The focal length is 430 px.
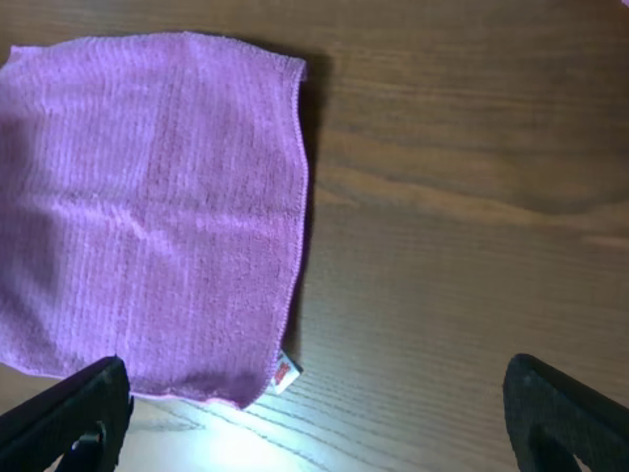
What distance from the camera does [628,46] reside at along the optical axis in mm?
258

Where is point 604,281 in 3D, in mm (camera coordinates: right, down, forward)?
(172, 27, 251)

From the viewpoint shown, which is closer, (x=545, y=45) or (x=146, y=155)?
(x=545, y=45)

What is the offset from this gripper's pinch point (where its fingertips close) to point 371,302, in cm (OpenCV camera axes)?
(3.9, 1.0, 19.0)

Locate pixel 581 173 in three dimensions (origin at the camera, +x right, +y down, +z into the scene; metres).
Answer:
(0.163, -0.038, 0.259)

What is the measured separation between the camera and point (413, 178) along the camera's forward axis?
285mm

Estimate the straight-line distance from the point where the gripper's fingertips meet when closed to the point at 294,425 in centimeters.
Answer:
21.9

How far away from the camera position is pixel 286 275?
0.975ft

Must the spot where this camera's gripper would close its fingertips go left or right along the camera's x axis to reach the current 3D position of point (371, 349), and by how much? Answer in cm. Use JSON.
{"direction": "right", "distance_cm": 3.9}

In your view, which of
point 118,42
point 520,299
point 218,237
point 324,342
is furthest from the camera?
point 118,42

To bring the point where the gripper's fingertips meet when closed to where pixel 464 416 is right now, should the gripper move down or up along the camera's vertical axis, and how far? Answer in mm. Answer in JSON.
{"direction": "down", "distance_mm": 78}

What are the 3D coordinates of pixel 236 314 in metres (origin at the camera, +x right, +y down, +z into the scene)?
(-0.056, 0.056, 0.306)

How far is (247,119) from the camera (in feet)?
1.045

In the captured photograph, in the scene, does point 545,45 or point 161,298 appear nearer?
point 545,45

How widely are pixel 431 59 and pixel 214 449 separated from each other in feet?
1.027

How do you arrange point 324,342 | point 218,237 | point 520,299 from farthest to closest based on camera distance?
1. point 218,237
2. point 324,342
3. point 520,299

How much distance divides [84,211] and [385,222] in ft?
0.800

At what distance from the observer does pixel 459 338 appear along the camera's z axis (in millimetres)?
269

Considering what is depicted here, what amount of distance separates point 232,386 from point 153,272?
108mm

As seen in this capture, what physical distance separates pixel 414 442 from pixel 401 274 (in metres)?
0.107

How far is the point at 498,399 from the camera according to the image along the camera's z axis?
0.854 feet

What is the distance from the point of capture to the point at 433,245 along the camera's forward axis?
0.913 ft

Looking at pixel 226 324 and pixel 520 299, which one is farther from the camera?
pixel 226 324

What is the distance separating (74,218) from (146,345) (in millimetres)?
125

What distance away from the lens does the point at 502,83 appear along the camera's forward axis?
276 millimetres

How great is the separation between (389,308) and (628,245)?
0.145 m

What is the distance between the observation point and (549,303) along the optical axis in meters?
0.258
